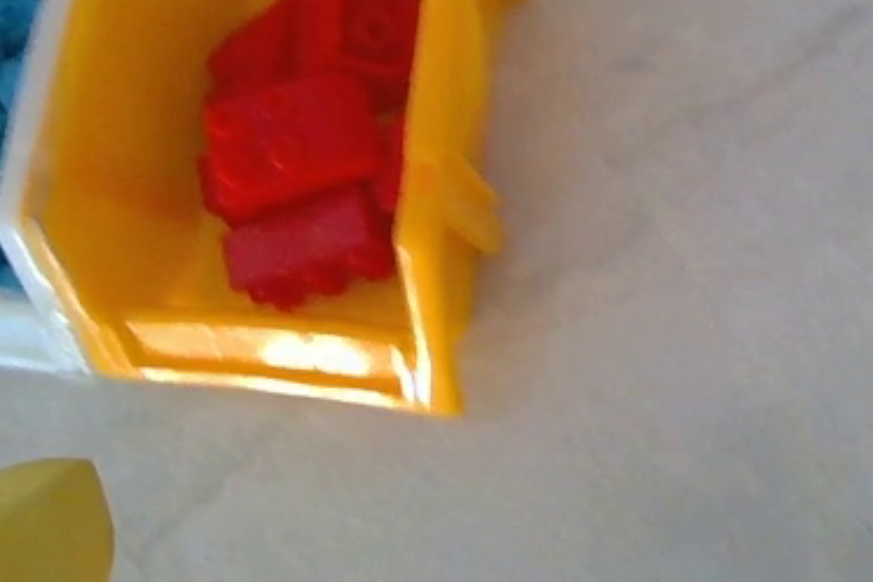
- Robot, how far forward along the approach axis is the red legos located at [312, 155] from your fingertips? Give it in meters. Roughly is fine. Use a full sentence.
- The forward distance from the fingertips along the tool axis to the red legos located at [312, 155] is 0.18 m.
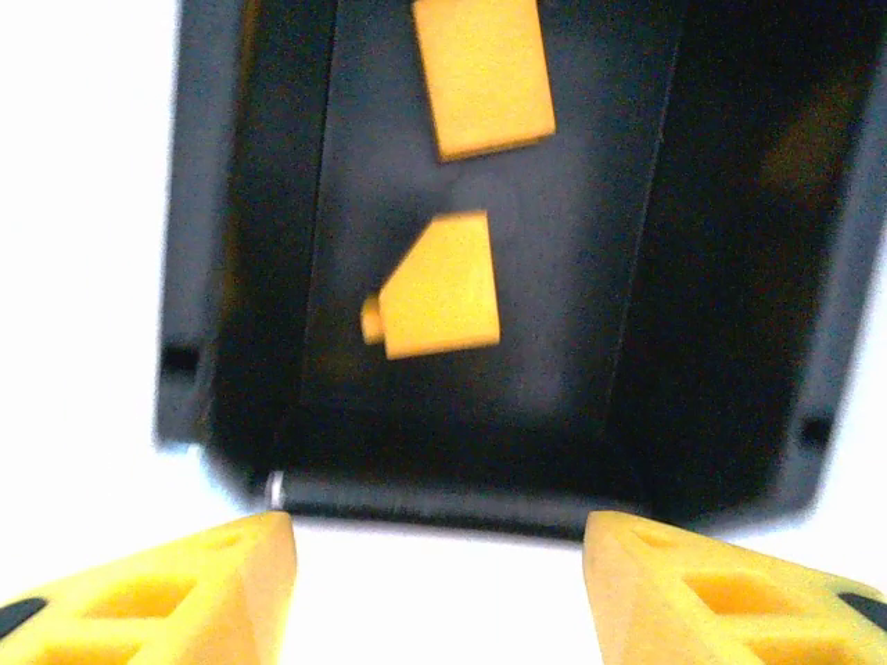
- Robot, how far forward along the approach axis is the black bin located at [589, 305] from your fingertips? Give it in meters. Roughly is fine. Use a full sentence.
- The forward distance from the fingertips along the tool axis to the black bin located at [589, 305] is 0.09 m.
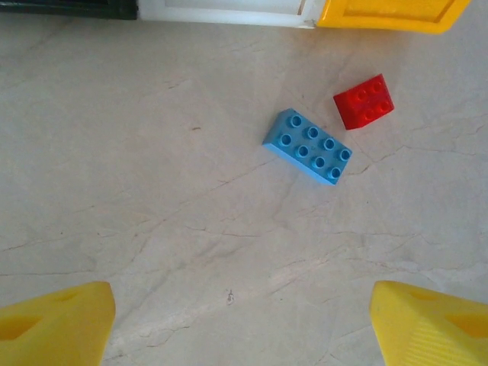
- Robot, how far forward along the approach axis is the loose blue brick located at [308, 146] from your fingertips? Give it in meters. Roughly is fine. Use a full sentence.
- The forward distance from the fingertips along the tool axis to the loose blue brick located at [308, 146] is 0.15 m.
